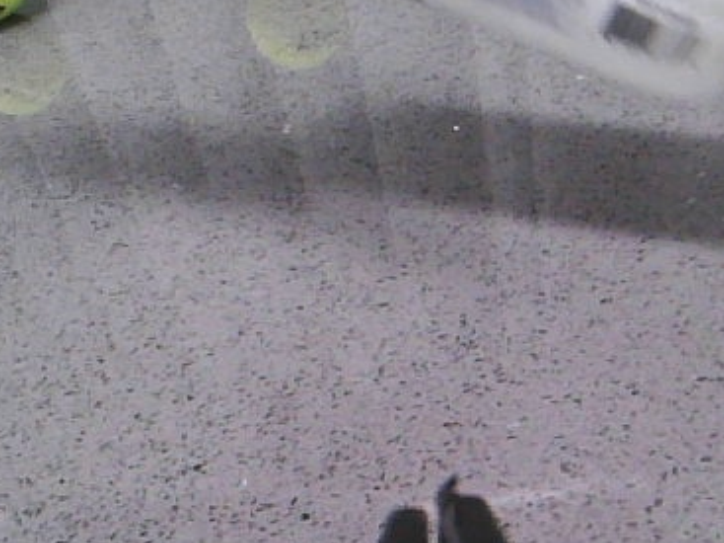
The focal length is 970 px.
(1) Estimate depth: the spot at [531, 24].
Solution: approx. 30.9 cm
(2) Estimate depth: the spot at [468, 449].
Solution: approx. 30.6 cm
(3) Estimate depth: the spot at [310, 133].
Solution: approx. 48.0 cm
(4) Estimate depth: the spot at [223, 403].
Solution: approx. 34.1 cm
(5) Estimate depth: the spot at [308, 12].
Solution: approx. 59.4 cm
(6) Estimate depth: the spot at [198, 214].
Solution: approx. 43.7 cm
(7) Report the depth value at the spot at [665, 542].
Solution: approx. 26.8 cm
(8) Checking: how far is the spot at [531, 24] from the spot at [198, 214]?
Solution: approx. 18.8 cm
